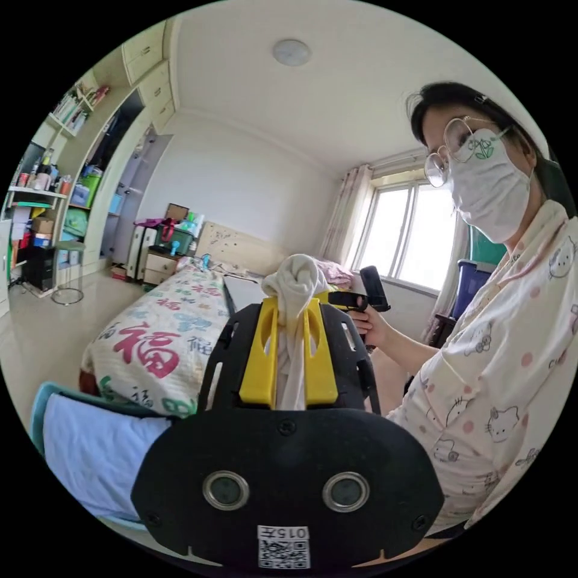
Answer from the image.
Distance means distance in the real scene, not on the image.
<question>How long would a straight line from the spot at pixel (315, 194) to the spot at pixel (350, 255) be? Tell me briefly.</question>
<answer>About 1.78m apart.</answer>
<question>the spot at pixel (319, 161) vs the spot at pixel (390, 157), which is further away
Answer in a sentence.</question>
<answer>That's the spot at pixel (319, 161).</answer>
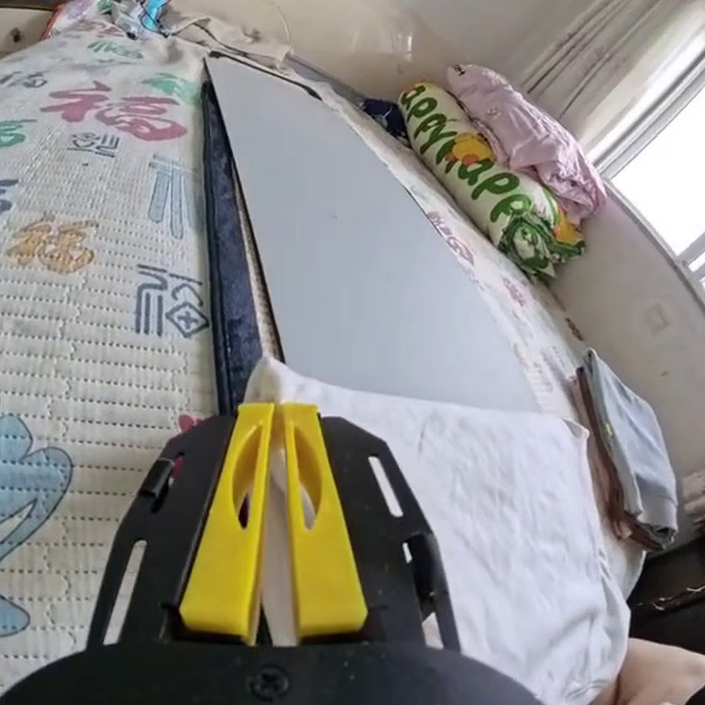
<question>How long would a straight line from the spot at pixel (434, 152) to the spot at pixel (40, 180) be? Tell me briefly.</question>
<answer>About 1.92m apart.</answer>
<question>the spot at pixel (40, 180) vs the spot at pixel (434, 152), which is further away
Answer in a sentence.</question>
<answer>That's the spot at pixel (434, 152).</answer>
